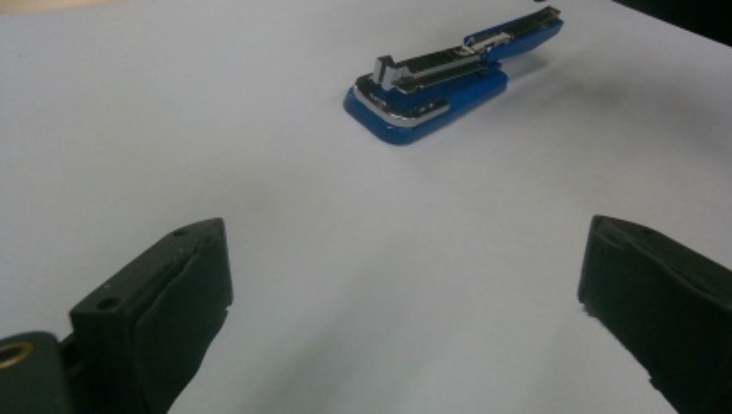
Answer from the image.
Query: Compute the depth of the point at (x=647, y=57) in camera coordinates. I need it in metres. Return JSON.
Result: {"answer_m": 0.402}
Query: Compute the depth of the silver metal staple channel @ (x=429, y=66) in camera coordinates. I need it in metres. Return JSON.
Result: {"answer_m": 0.249}
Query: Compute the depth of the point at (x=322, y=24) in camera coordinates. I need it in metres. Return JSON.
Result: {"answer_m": 0.336}
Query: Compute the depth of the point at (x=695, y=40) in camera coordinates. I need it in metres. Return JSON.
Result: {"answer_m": 0.457}
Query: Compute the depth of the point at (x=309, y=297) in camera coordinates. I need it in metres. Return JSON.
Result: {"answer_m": 0.165}
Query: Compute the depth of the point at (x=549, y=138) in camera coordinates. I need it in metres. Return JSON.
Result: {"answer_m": 0.274}
